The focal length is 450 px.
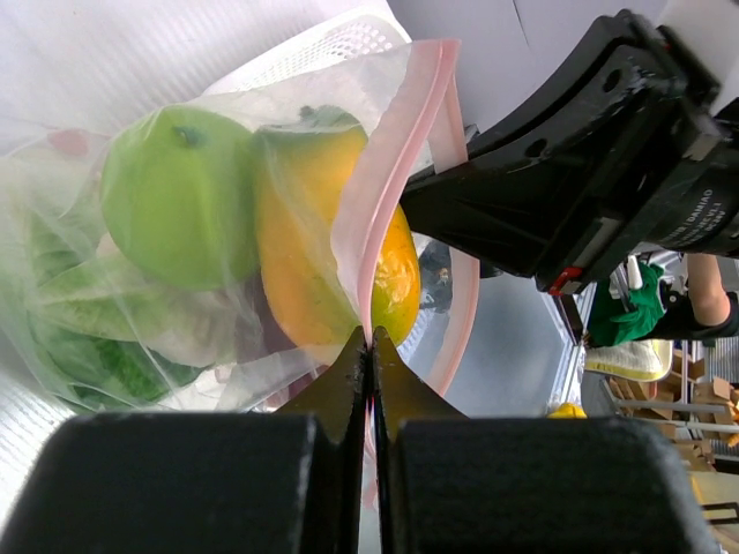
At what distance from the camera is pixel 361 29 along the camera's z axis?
51.9 cm

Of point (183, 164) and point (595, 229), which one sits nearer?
point (595, 229)

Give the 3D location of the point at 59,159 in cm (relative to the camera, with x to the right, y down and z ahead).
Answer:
(-22.5, -8.7, 32.0)

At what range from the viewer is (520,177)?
18.8cm

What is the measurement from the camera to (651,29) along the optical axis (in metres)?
0.17

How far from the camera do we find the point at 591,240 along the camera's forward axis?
0.18m

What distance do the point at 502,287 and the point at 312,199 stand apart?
2.190 ft

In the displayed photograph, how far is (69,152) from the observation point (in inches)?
12.85

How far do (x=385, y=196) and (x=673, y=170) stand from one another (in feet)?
0.33

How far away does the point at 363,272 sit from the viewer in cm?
14.3

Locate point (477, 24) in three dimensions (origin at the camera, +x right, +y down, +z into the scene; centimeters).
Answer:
(15.9, -39.2, 68.5)

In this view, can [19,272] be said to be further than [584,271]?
Yes

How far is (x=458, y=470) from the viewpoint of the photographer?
0.03 m

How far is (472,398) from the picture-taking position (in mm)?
687

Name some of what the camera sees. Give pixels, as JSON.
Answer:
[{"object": "zipper", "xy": [393, 151]}]

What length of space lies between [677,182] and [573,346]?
94.0cm

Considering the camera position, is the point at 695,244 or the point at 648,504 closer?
the point at 648,504

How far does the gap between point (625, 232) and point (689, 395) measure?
354.7cm
